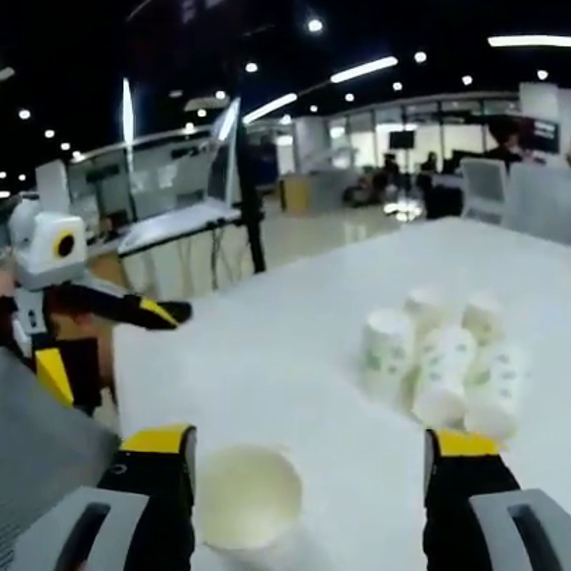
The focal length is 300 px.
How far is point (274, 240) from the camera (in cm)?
401.1
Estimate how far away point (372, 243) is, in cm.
82.3
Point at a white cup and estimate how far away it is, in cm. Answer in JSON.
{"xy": [390, 336], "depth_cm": 27.2}
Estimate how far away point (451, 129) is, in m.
4.364
